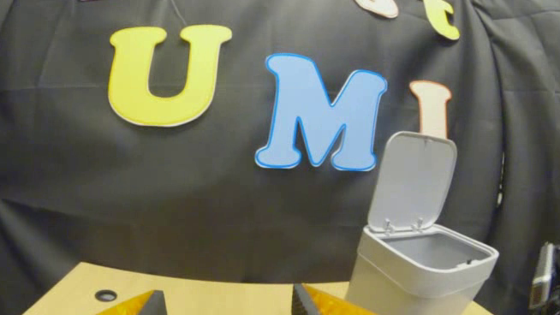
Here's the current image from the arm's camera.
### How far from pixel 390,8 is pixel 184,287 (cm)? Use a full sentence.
As the crow flies, pixel 184,287 to pixel 390,8 is 119.5 cm.

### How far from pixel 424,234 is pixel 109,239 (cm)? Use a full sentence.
As the crow flies, pixel 109,239 to pixel 424,234 is 80.7 cm.

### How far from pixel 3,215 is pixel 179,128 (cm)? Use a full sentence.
As the crow flies, pixel 179,128 to pixel 3,215 is 71.9 cm.

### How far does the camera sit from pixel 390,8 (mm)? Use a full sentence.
From where the picture was taken, pixel 390,8 is about 754 mm away.

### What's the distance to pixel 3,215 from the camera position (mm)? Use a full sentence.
The depth of pixel 3,215 is 538 mm.

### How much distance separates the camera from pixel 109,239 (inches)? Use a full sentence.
Pixel 109,239 has a depth from the camera of 25.3 in.

